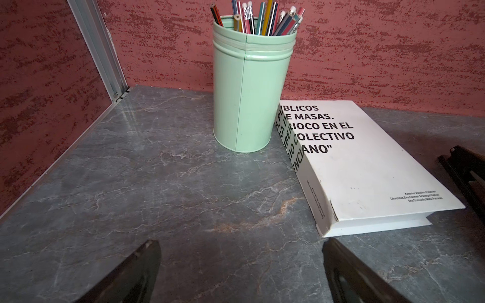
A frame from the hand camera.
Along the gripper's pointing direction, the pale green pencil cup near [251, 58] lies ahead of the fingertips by 14.3 centimeters.
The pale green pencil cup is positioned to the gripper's right.
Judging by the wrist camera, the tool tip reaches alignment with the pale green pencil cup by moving up.
